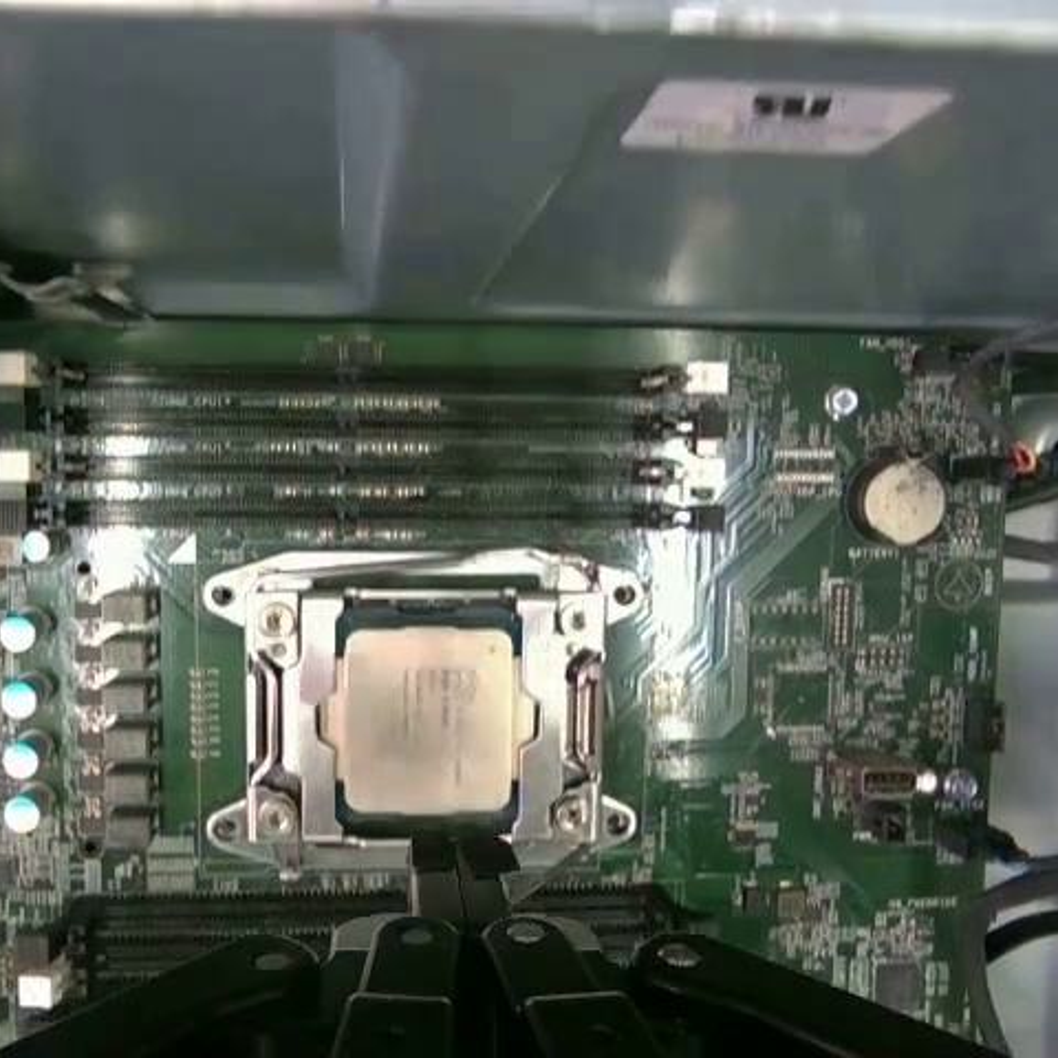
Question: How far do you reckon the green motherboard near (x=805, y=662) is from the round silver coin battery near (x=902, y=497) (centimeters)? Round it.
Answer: 5 centimeters.

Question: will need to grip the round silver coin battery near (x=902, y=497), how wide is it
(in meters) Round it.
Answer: 0.02 meters.

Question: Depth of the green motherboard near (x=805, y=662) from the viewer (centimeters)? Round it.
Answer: 21 centimeters.

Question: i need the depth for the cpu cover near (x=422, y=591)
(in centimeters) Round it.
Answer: 20 centimeters.

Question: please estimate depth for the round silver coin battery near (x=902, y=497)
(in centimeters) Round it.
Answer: 21 centimeters.

